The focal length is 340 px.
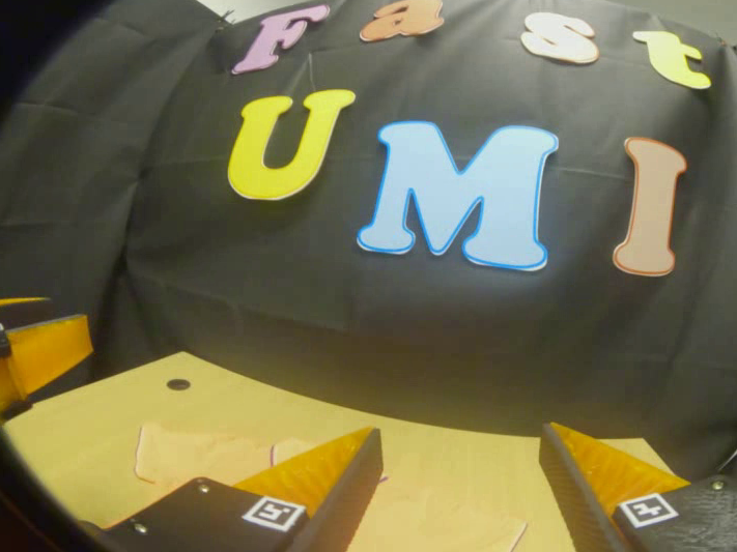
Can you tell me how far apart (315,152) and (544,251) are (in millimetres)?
515

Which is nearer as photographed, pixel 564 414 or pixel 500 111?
pixel 564 414

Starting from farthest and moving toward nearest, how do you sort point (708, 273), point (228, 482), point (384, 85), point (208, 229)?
point (208, 229)
point (384, 85)
point (708, 273)
point (228, 482)

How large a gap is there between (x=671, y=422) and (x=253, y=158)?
1.15m

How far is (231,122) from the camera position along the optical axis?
75.7 centimetres

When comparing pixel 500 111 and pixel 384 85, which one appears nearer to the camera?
pixel 500 111

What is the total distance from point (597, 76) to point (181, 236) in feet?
3.51

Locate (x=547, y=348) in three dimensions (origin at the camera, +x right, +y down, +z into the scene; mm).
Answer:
(308, 146, 505)

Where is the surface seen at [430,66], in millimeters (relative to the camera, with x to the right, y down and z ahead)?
(97, -529, 593)

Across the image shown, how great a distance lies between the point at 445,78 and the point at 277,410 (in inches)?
32.53

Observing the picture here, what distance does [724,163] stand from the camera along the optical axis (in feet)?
1.10

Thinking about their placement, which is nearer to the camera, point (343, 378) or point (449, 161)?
point (449, 161)

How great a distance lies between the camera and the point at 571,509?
0.232 feet

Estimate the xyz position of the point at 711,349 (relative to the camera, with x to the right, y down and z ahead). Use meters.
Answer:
(0.649, 0.165, 0.365)

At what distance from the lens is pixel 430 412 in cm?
57.1

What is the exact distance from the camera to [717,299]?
1.189 feet

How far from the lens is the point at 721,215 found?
1.153 ft

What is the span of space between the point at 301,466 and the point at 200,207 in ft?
2.70

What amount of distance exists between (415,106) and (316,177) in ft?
0.86

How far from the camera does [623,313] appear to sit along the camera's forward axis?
0.45 metres

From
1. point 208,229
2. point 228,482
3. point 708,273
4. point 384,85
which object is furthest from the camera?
point 208,229

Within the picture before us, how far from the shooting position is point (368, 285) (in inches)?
24.46

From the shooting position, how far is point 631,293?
1.464ft
